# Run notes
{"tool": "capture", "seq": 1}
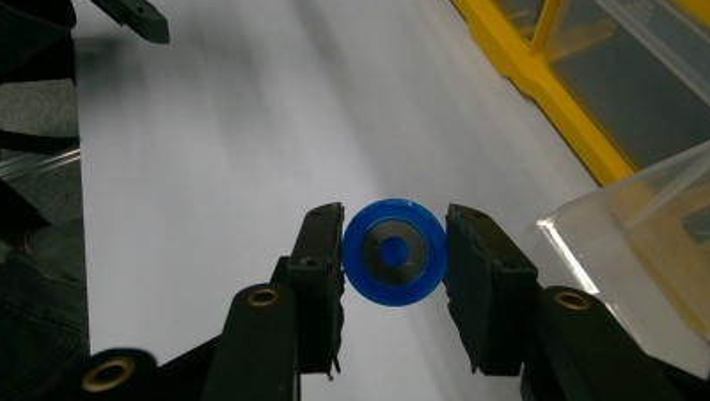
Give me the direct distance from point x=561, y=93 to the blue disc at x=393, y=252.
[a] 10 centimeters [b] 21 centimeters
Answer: b
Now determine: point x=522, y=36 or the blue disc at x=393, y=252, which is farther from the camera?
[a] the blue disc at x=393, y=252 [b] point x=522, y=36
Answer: b
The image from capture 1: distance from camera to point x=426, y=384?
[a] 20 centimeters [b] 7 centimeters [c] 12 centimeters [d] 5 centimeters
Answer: a
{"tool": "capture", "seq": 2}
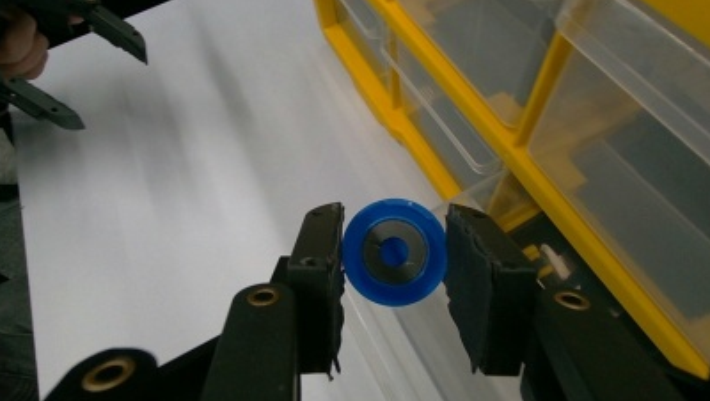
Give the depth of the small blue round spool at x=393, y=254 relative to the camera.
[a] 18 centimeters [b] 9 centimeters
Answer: b
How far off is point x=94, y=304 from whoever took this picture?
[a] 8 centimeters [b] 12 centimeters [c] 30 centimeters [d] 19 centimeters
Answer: c
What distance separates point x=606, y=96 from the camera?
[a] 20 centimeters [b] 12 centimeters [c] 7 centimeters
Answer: b
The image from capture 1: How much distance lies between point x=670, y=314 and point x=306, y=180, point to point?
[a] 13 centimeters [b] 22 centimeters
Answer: b
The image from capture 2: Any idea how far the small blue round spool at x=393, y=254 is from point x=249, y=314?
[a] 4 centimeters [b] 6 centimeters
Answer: a
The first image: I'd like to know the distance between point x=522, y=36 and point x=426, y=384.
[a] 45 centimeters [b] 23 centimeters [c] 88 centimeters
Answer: b
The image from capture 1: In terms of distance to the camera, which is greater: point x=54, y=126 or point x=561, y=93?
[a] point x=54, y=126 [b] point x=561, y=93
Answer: a
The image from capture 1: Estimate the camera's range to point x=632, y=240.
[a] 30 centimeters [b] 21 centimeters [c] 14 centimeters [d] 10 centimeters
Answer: b
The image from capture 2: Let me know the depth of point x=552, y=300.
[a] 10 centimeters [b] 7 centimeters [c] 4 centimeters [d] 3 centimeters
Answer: b
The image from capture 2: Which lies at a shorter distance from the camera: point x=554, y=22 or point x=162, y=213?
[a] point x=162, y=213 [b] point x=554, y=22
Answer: b
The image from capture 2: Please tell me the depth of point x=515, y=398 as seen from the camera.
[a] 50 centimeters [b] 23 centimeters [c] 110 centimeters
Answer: b
